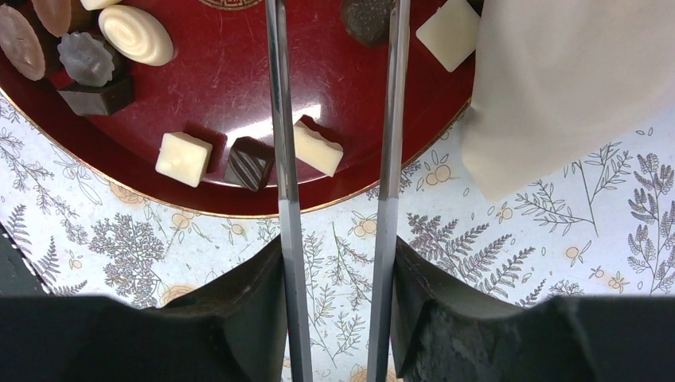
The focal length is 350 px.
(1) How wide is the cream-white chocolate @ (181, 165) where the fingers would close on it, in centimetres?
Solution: 2.9 centimetres.
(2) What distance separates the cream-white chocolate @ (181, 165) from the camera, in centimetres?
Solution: 20.6 centimetres.
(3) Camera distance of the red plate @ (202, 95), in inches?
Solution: 8.1 inches.
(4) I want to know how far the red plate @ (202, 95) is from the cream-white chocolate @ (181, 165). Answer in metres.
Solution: 0.043 metres.
